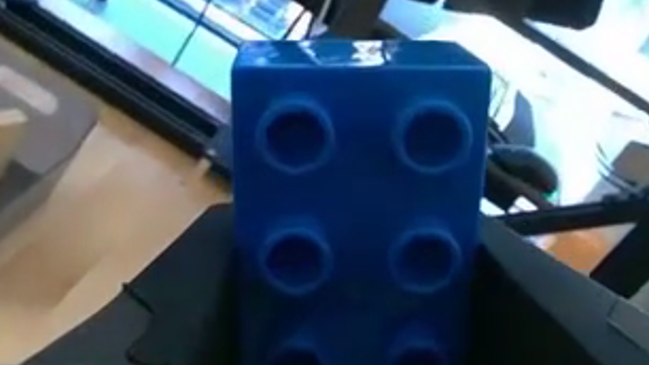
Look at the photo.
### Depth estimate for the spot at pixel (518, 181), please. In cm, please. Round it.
108 cm.

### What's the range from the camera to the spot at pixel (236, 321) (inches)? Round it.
4 in.

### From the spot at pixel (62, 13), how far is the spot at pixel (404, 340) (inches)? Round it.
32 in.

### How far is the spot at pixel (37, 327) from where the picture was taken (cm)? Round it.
45 cm.

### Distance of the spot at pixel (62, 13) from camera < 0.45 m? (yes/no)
No.

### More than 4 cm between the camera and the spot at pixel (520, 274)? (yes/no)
Yes.

